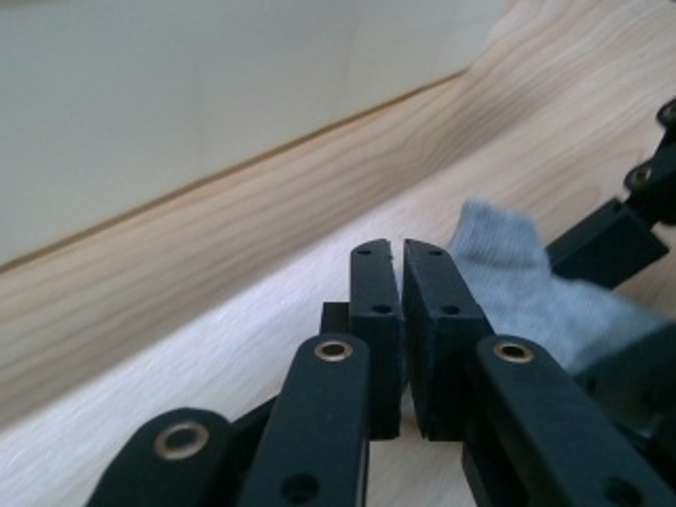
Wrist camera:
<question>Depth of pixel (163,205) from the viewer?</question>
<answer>Around 15.1 centimetres</answer>
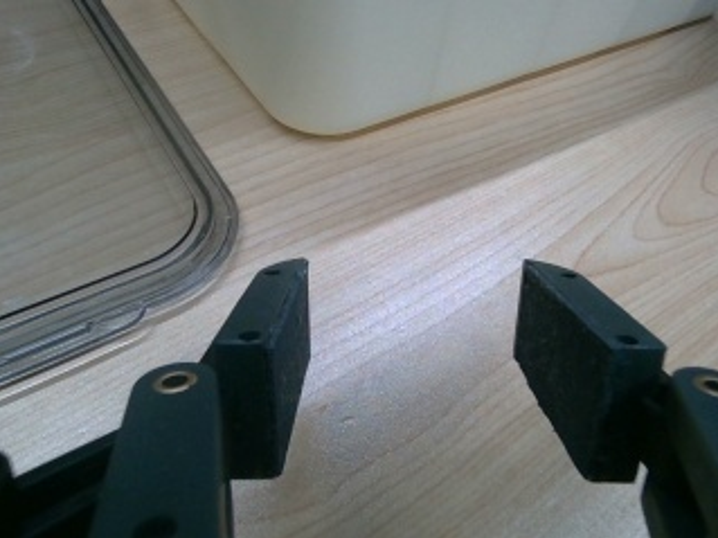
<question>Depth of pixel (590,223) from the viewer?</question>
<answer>Around 16.4 centimetres</answer>
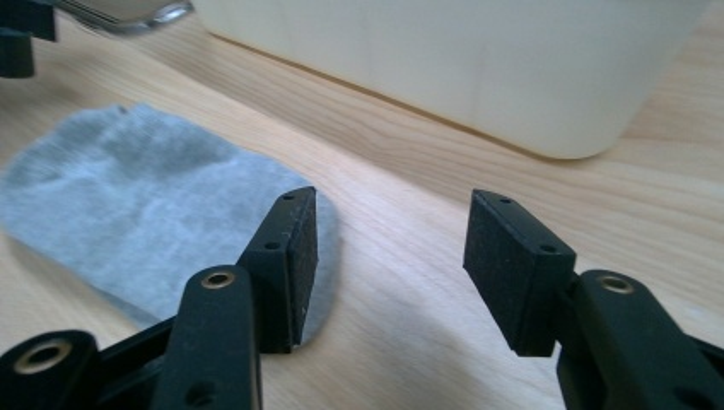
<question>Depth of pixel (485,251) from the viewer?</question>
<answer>Around 9.0 centimetres</answer>
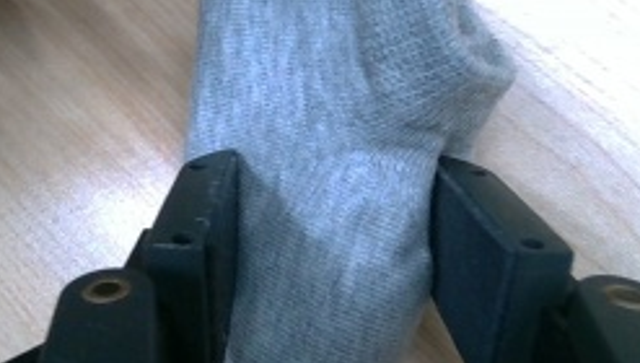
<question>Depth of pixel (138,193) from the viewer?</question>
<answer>Around 12.7 centimetres</answer>
